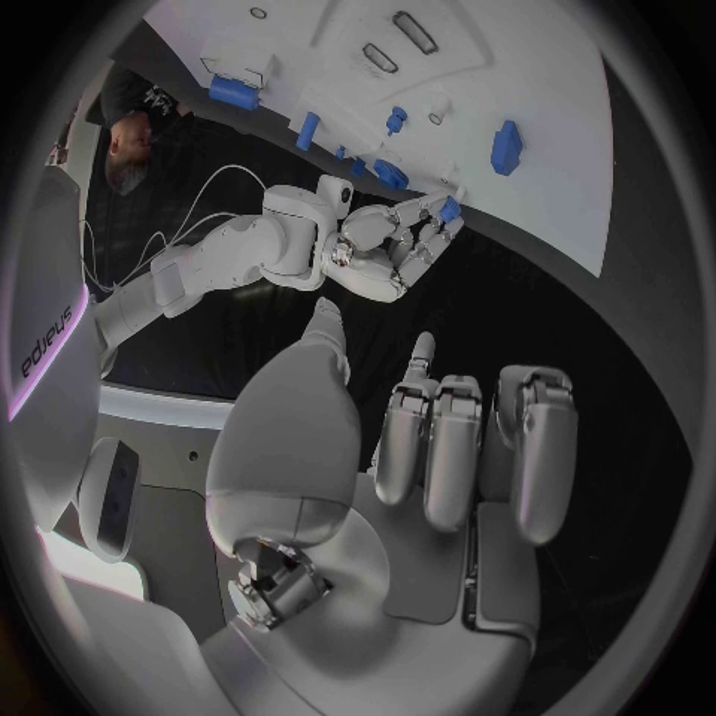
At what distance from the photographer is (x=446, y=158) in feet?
0.53

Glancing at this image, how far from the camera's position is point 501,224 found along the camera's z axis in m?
0.21

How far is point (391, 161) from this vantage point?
0.25 meters

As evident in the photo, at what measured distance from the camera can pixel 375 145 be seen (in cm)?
20.5

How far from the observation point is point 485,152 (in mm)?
113

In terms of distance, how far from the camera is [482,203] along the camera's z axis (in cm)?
18.9

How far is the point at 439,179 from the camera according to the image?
21.3 centimetres

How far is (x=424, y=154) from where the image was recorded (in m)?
0.18

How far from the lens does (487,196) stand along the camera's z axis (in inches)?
6.63
